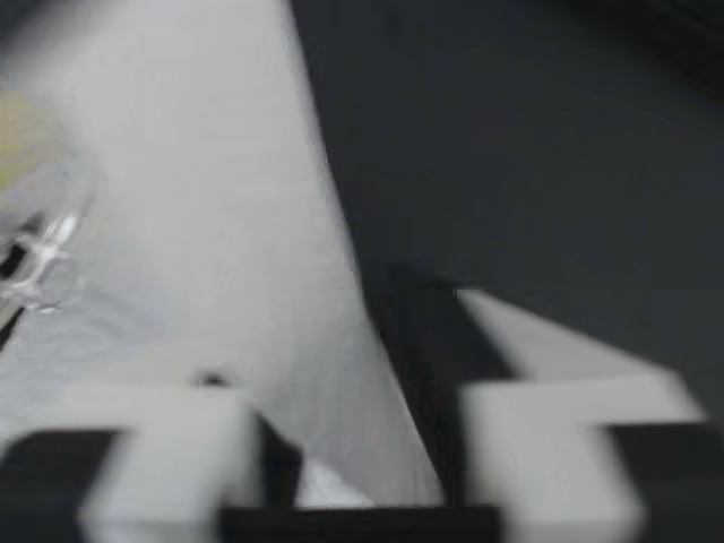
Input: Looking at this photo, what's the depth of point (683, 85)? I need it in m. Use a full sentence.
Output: The z-distance from the camera to point (683, 85) is 0.223 metres.
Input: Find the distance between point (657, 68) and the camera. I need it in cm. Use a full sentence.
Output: The camera is separated from point (657, 68) by 22.3 centimetres.
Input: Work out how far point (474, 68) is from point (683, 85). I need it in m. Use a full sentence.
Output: The distance separating point (474, 68) and point (683, 85) is roughly 0.066 metres.
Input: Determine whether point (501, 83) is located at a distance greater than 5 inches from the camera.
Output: yes
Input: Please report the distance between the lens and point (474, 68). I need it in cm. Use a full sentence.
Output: Seen from the camera, point (474, 68) lies at a depth of 21.6 centimetres.
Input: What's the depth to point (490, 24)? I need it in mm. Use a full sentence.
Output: Point (490, 24) sits 219 millimetres from the camera.
